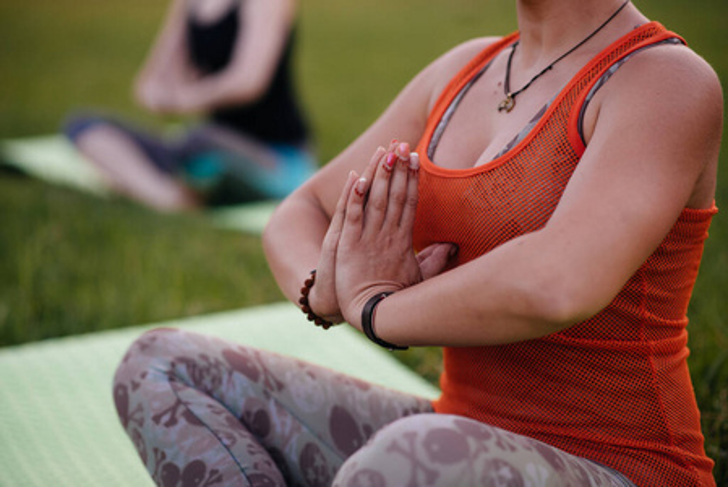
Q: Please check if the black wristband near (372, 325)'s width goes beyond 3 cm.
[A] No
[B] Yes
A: [B] Yes
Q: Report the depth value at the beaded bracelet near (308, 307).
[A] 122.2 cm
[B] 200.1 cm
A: [A] 122.2 cm
